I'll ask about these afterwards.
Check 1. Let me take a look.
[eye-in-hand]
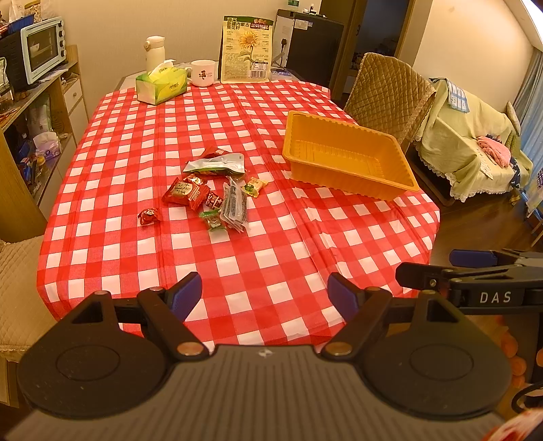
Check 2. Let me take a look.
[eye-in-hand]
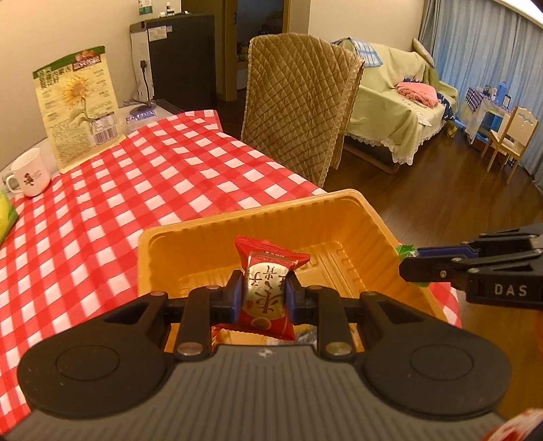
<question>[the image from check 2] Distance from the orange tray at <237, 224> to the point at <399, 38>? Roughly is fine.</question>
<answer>From the point at <399, 38> to the orange tray at <237, 224> it is 3584mm.</answer>
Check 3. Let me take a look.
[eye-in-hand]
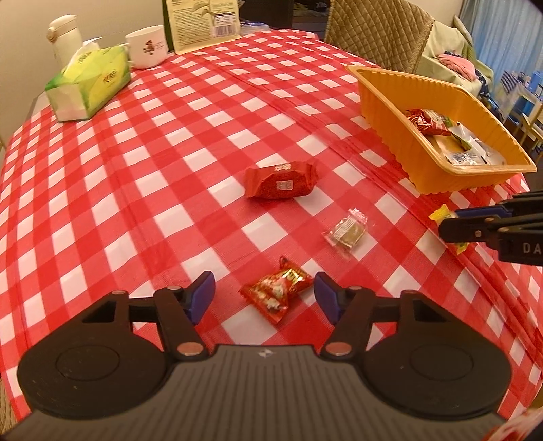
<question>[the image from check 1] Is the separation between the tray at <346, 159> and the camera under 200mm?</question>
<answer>no</answer>
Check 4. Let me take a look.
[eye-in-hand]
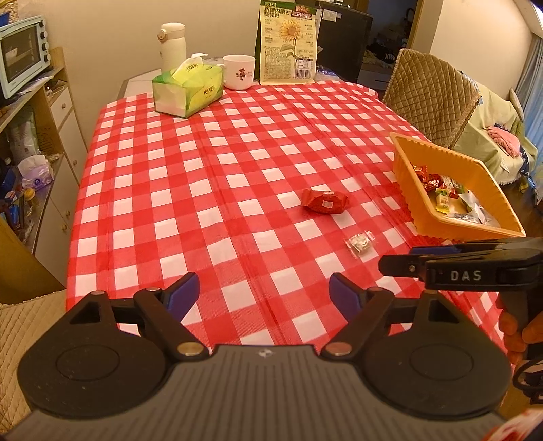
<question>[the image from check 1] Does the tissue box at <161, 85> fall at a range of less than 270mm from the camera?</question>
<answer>no</answer>
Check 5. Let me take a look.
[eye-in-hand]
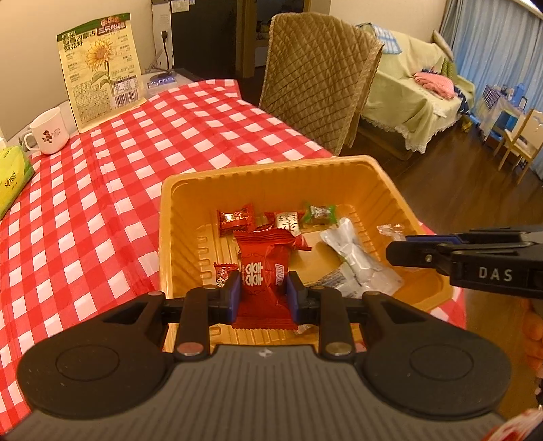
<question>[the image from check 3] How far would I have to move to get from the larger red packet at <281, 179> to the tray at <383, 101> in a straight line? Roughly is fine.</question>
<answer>The actual distance between the larger red packet at <281, 179> and the tray at <383, 101> is close to 146mm.</answer>
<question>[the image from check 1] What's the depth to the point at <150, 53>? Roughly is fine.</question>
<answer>The z-distance from the camera to the point at <150, 53> is 642mm.</answer>
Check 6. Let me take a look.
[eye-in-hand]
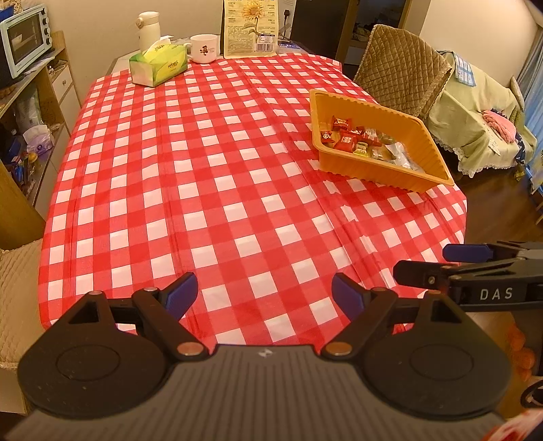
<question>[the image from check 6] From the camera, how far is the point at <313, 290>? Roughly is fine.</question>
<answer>The point at <313, 290> is at a depth of 293mm.</answer>
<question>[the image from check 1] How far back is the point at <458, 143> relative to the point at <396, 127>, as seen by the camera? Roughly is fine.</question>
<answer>Subtracting the depth of the point at <396, 127> from that of the point at <458, 143> gives 534mm.</answer>
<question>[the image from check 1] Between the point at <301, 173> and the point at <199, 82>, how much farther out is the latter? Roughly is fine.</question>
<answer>The distance from the camera to the point at <199, 82> exceeds that to the point at <301, 173> by 286mm.</answer>
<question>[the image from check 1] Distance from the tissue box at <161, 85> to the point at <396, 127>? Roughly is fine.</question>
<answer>The 3D distance between the point at <396, 127> and the tissue box at <161, 85> comes to 959mm.</answer>
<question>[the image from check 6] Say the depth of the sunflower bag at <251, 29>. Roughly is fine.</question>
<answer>Relative to the camera, the sunflower bag at <251, 29> sits at a depth of 663mm.</answer>
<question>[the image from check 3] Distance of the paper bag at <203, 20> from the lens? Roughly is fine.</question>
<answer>Measured from the camera, the paper bag at <203, 20> is 459mm away.</answer>
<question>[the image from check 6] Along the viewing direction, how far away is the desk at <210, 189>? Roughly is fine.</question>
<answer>The estimated depth of the desk at <210, 189> from the camera is 367mm.</answer>
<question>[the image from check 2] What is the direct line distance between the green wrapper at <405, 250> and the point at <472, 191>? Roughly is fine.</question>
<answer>The actual distance between the green wrapper at <405, 250> and the point at <472, 191> is close to 2479mm.</answer>
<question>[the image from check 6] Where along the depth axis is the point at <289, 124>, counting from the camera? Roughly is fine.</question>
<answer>The distance from the camera to the point at <289, 124> is 484mm.</answer>
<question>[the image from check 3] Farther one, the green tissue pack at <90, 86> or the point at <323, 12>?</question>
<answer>Between the green tissue pack at <90, 86> and the point at <323, 12>, the greater distance from the camera belongs to the point at <323, 12>.</answer>
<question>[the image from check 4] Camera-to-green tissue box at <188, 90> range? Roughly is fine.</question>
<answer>The green tissue box at <188, 90> lies at roughly 436mm from the camera.</answer>
